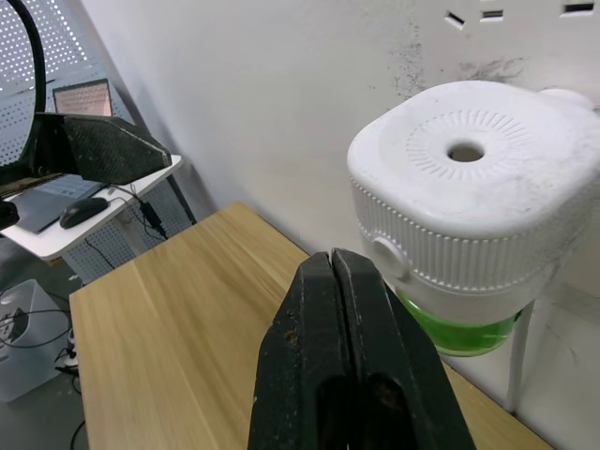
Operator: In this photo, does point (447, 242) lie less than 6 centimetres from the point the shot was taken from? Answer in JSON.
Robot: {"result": false}
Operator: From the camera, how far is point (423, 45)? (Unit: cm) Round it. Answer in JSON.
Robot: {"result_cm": 16}
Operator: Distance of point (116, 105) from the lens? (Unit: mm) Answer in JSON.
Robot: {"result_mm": 942}
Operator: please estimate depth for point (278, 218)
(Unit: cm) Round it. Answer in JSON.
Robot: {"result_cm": 56}
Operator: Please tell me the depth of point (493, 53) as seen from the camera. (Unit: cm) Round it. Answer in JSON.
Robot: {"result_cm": 13}
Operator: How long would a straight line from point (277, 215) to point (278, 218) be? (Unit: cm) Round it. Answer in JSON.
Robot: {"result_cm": 1}
